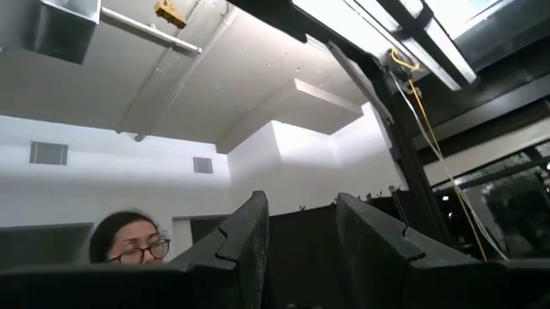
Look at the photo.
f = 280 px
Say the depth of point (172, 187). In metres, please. I'd estimate 3.353 m.
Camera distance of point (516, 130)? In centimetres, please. Looks like 321.4 cm.
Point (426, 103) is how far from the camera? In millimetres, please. It's about 3718 mm away.
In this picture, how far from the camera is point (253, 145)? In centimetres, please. About 375.1 cm.
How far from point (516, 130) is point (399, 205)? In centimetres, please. About 178.3 cm apart.
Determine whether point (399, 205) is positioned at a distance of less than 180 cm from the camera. no
